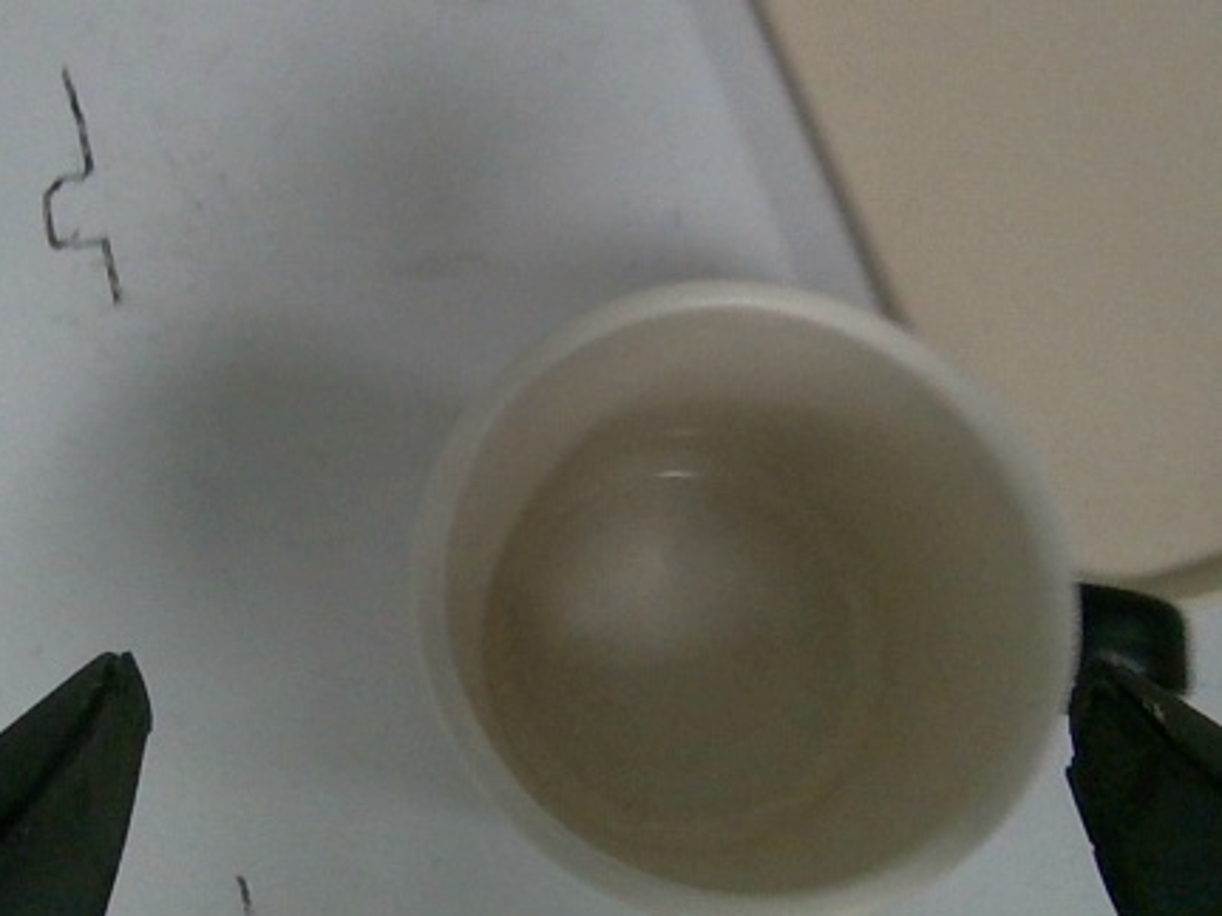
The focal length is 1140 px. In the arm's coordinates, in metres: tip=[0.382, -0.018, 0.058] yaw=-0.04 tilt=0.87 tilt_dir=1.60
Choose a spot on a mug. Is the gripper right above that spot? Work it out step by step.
Mug: at (744, 579)
Spot straight below the gripper: (563, 761)
Gap right in the image ~ 0.039 m
Gap up in the image ~ 0.039 m
Image right, in the arm's axes = (cos(yaw), sin(yaw)) = (cos(-0.04), sin(-0.04)) = (0.999, -0.040)
Image up, in the arm's axes = (-sin(yaw), cos(yaw)) = (0.040, 0.999)
Move = gap right * image right + gap up * image up = 0.039 * (0.999, -0.040) + 0.039 * (0.040, 0.999) = (0.041, 0.037) m
New position = tip + move = (0.382, -0.018) + (0.041, 0.037) = (0.423, 0.019) m
Length of the move = sqrt(0.041**2 + 0.037**2) = 0.055 m
Lined up (within 0.02 m)? 0.055 >= 0.02, so no
